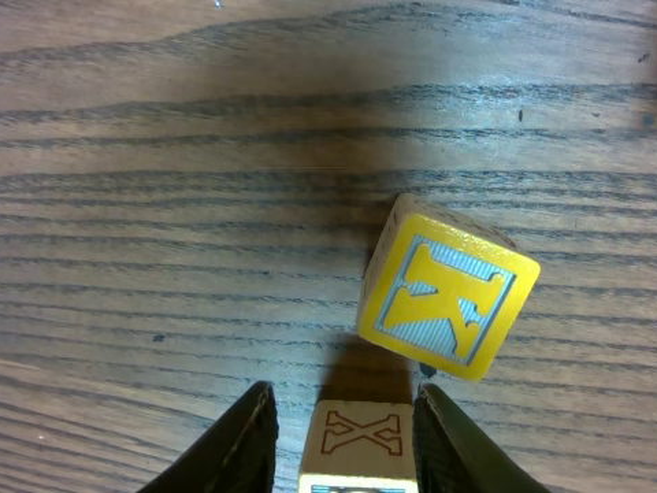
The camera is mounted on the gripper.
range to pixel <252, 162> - 12 centimeters.
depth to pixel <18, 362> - 14 centimeters.
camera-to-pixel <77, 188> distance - 13 centimeters.
